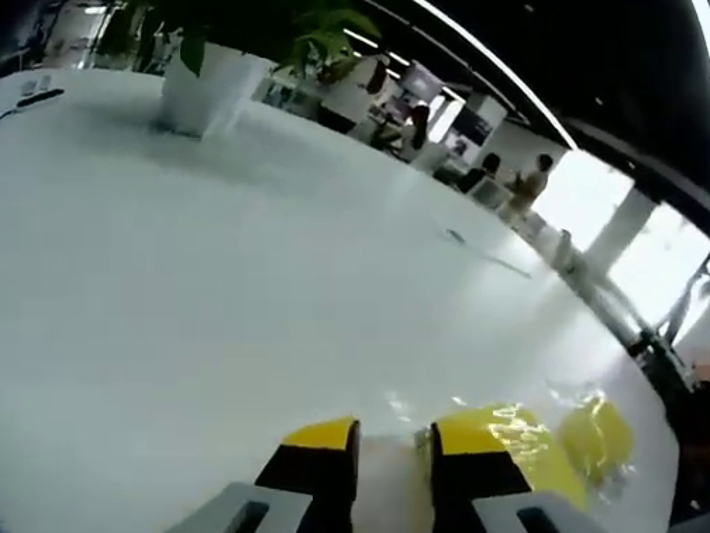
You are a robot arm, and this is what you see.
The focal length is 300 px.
**Question:** What's the depth to point (626, 298)? [mm] A rough figure will do.
**Answer:** That's 2985 millimetres.

**Question:** From the camera, how far is point (509, 329)? [mm] A rough figure will do.
**Answer:** It's roughly 310 millimetres from the lens.

**Question:** Camera distance of point (299, 203)? [mm] A rough figure will do.
**Answer:** Estimated at 315 millimetres.

